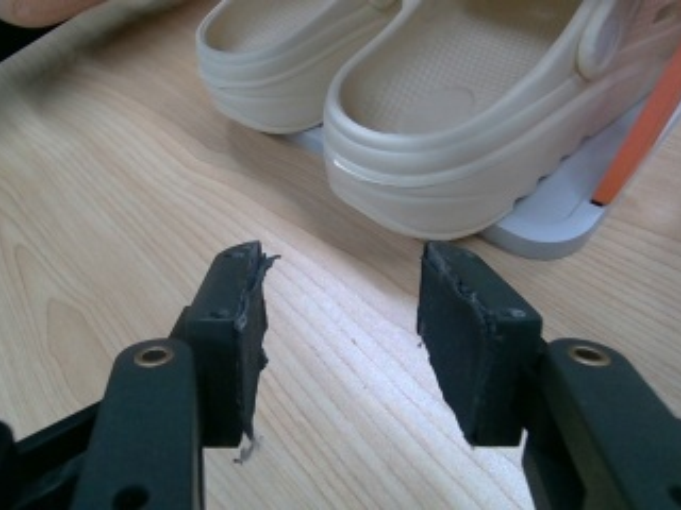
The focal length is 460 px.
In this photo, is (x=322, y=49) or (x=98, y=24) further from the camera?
(x=98, y=24)

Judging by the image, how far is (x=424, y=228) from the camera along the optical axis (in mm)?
188

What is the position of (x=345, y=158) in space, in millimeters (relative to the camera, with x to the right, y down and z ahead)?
(2, -38, 181)

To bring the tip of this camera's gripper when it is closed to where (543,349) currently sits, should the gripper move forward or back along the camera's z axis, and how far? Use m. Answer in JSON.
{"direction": "back", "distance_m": 0.038}

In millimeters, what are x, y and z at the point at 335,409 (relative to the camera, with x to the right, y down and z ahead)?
(-2, 60, 182)

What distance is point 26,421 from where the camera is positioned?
20.1cm

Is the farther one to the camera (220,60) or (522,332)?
(220,60)

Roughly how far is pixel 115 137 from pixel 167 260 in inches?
5.15

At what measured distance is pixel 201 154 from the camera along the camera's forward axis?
28.6 centimetres

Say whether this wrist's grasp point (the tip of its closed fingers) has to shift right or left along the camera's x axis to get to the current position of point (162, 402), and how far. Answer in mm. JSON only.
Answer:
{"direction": "left", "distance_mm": 24}

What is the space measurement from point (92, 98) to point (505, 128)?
0.323 metres

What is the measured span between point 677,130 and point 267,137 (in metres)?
0.212

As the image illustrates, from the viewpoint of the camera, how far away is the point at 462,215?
0.609 ft

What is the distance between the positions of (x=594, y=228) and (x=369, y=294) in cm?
9.7

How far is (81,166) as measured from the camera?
303 mm

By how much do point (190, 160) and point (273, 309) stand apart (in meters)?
0.128

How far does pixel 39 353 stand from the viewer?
0.727ft

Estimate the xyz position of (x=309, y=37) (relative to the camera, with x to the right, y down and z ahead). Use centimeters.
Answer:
(-1.5, -10.7, 22.6)

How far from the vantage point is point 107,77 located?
36.5cm

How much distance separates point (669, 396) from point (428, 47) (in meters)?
0.169

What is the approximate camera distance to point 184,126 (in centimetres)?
30.6

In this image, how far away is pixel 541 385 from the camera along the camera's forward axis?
0.073 metres

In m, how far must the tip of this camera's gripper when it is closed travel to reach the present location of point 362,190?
0.078

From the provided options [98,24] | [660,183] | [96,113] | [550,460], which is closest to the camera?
[550,460]

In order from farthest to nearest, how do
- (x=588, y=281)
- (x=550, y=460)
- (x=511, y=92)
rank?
(x=588, y=281) → (x=511, y=92) → (x=550, y=460)

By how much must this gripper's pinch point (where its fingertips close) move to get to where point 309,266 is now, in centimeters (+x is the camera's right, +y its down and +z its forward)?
(-1.5, -0.1, 11.0)

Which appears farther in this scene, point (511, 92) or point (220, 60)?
point (220, 60)
